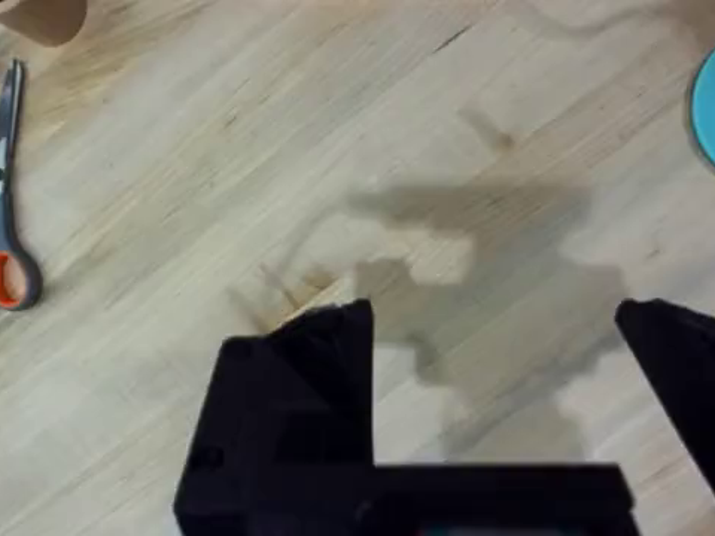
**Question:** In the actual world, pixel (449, 368) is how far from pixel (660, 61)?
a. 0.06 m b. 0.16 m c. 0.10 m d. 0.26 m
**Answer:** d. 0.26 m

**Question:** Checking: how far is pixel (298, 286) from my camera right now?
a. 0.13 m b. 0.23 m c. 0.41 m
**Answer:** c. 0.41 m

**Question:** Tell me the distance from the viewpoint to pixel (519, 58).
a. 0.23 m b. 0.64 m c. 0.39 m d. 1.07 m
**Answer:** c. 0.39 m

**Question:** From where this photo was taken, how far away is pixel (660, 61)?
a. 0.38 m b. 0.80 m c. 0.26 m d. 0.55 m
**Answer:** a. 0.38 m

**Question:** I want to know how far pixel (662, 241) is from the camera.
a. 0.09 m b. 0.19 m c. 0.05 m d. 0.38 m
**Answer:** d. 0.38 m

**Question:** Estimate the camera's range to pixel (449, 368).
a. 0.40 m b. 0.78 m
**Answer:** a. 0.40 m

**Question:** depth from camera for pixel (119, 161)
a. 0.65 m b. 0.43 m
**Answer:** b. 0.43 m

**Question:** how far away is pixel (592, 322) from the camera in this shot
a. 0.23 m b. 0.13 m c. 0.08 m d. 0.38 m
**Answer:** d. 0.38 m

